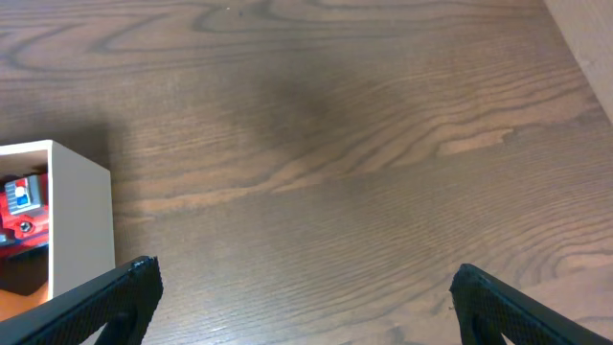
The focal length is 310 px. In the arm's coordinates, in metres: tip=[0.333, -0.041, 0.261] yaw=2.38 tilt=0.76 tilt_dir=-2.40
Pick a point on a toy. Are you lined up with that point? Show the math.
Toy: at (24, 204)
Going straight down, the gripper lands at: (287, 279)
Offset right in the image ≈ -0.233 m
Offset up in the image ≈ 0.059 m
Image right, in the arm's axes = (cos(yaw), sin(yaw)) = (cos(2.38), sin(2.38)) = (-0.724, 0.690)
Image up, in the arm's axes = (-sin(yaw), cos(yaw)) = (-0.690, -0.724)
Move = offset right × image right + offset up × image up = -0.233 × (-0.724, 0.690) + 0.059 × (-0.690, -0.724) = (0.128, -0.203) m
New position = tip + move = (0.333, -0.041) + (0.128, -0.203) = (0.461, -0.244) m
Distance to move = √(0.128² + (-0.203)²) = 0.240 m
Lined up (within 0.02 m)? 0.240 ≥ 0.02, so no
